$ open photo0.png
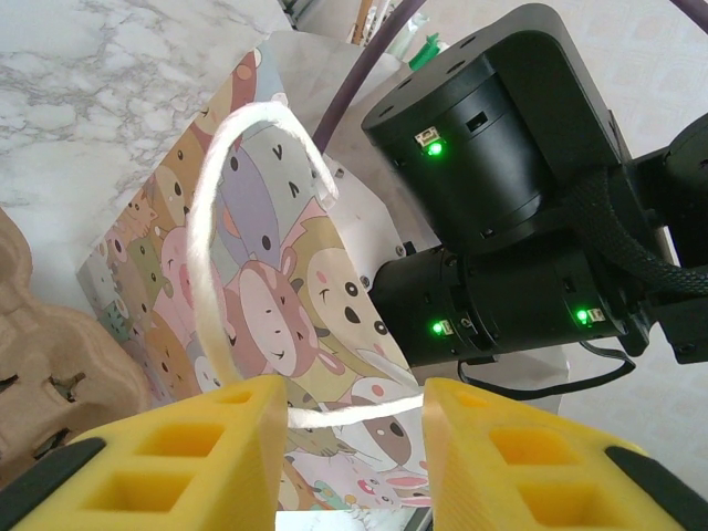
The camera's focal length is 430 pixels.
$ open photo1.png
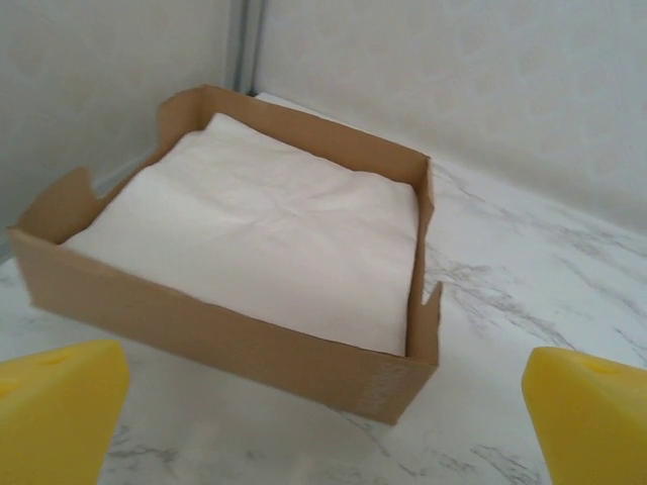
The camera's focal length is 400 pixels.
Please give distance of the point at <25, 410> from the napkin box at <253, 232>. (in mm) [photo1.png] 194 millimetres
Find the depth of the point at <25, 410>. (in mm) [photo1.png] 64 millimetres
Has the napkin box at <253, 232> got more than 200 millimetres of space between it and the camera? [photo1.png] yes
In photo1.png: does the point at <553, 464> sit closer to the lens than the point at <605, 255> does yes
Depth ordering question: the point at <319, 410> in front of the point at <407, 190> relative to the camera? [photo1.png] yes
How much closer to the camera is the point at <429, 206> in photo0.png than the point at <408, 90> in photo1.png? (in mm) 320 millimetres
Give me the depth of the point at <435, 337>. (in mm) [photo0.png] 177 millimetres
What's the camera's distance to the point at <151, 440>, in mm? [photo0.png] 65 millimetres
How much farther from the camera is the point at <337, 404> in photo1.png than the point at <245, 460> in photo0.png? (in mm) 141 millimetres
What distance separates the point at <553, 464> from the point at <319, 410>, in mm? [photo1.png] 139 millimetres
